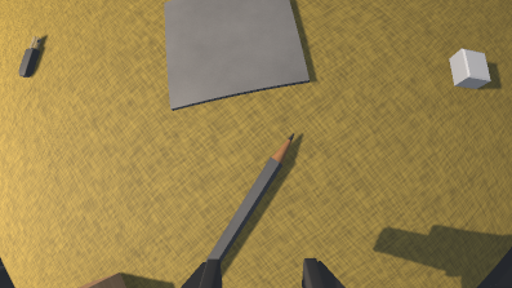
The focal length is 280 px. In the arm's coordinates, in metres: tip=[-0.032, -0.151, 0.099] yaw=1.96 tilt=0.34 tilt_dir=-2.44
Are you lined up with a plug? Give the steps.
Plug: pixel (30, 58)
Going straight down, the gripper lands at: (273, 240)
Offset right in the image ≈ -0.258 m
Offset up in the image ≈ 0.176 m
Image right, in the arm's axes = (cos(yaw), sin(yaw)) = (cos(1.96), sin(1.96)) = (-0.379, 0.925)
Image up, in the arm's axes = (-sin(yaw), cos(yaw)) = (-0.925, -0.379)
Move = offset right · image right + offset up · image up = -0.258 · (-0.379, 0.925) + 0.176 · (-0.925, -0.379) = (-0.065, -0.305) m
New position = tip + move = (-0.032, -0.151) + (-0.065, -0.305) = (-0.097, -0.456) m
Length of the move = √((-0.065)² + (-0.305)²) = 0.312 m
Lined up (within 0.02 m)? 0.312 ≥ 0.02, so no
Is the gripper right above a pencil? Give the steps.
Pencil: pixel (250, 203)
Going straight down, the gripper lands at: (273, 240)
Offset right in the image ≈ -0.014 m
Offset up in the image ≈ 0.027 m
Image right, in the arm's axes = (cos(yaw), sin(yaw)) = (cos(1.96), sin(1.96)) = (-0.379, 0.925)
Image up, in the arm's axes = (-sin(yaw), cos(yaw)) = (-0.925, -0.379)
Move = offset right · image right + offset up · image up = -0.014 · (-0.379, 0.925) + 0.027 · (-0.925, -0.379) = (-0.020, -0.023) m
New position = tip + move = (-0.032, -0.151) + (-0.020, -0.023) = (-0.052, -0.174) m
Length of the move = √((-0.020)² + (-0.023)²) = 0.030 m
Lined up (within 0.02 m)? 0.030 ≥ 0.02, so no
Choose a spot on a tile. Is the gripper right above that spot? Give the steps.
Tile: pixel (231, 43)
Going straight down, the gripper lands at: (273, 240)
Offset right in the image ≈ -0.029 m
Offset up in the image ≈ 0.145 m
Image right, in the arm's axes = (cos(yaw), sin(yaw)) = (cos(1.96), sin(1.96)) = (-0.379, 0.925)
Image up, in the arm's axes = (-sin(yaw), cos(yaw)) = (-0.925, -0.379)
Move = offset right · image right + offset up · image up = -0.029 · (-0.379, 0.925) + 0.145 · (-0.925, -0.379) = (-0.123, -0.082) m
New position = tip + move = (-0.032, -0.151) + (-0.123, -0.082) = (-0.155, -0.233) m
Length of the move = √((-0.123)² + (-0.082)²) = 0.148 m
Lined up (within 0.02 m)? 0.148 ≥ 0.02, so no
